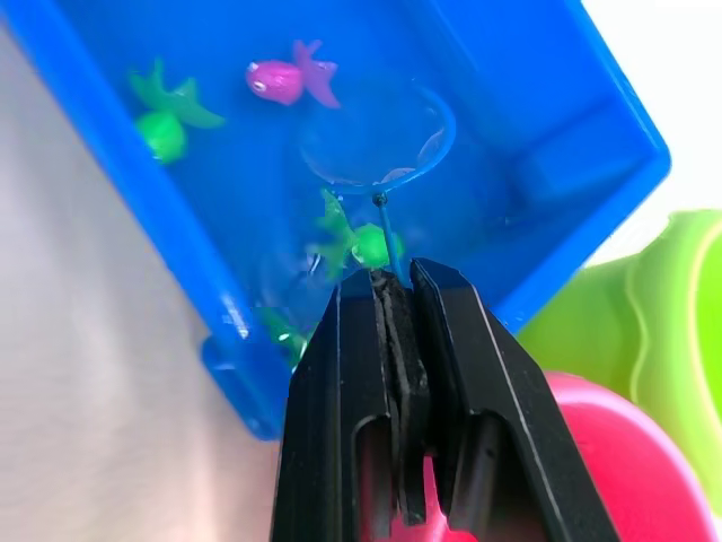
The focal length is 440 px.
what is distance of the point at x=644, y=308 to the camera
In centimetres, please. Spell it out.
Answer: eighteen centimetres
Do you have the green fish in sight? Yes or no?
Answer: yes
